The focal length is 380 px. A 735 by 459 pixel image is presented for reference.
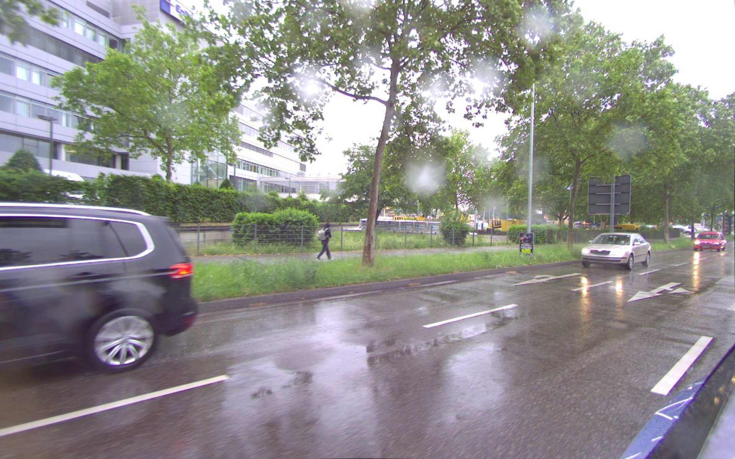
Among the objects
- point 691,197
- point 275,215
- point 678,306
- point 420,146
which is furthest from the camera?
point 691,197

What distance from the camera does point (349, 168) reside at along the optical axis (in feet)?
114

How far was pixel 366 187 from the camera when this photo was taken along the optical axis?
30.9 metres

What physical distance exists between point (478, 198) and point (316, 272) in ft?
149

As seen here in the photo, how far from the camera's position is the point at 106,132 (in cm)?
2645

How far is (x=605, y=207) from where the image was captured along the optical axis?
27.1 m

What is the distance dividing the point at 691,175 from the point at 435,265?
1402 inches

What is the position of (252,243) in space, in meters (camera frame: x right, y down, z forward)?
(-5.25, 0.85, 18.13)

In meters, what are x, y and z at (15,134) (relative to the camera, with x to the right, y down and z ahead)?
(-36.42, -9.17, 39.85)

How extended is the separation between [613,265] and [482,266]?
6.67 m

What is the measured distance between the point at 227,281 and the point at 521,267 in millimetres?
10650

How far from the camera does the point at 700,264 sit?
16.9m

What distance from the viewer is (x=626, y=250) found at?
48.7 feet

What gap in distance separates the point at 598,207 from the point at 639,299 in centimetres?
2232

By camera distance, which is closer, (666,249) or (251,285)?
(251,285)

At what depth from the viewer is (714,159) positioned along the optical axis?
120 ft

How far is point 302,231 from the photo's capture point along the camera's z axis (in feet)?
62.7

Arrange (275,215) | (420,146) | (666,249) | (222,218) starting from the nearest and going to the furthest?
(420,146), (275,215), (222,218), (666,249)

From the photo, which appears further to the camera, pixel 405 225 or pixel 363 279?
pixel 405 225

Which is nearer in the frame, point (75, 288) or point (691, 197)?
point (75, 288)

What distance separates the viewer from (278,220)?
19614mm

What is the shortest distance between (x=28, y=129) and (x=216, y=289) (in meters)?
47.6

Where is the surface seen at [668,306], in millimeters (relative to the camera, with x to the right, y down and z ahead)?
(6036, 1552, 7498)
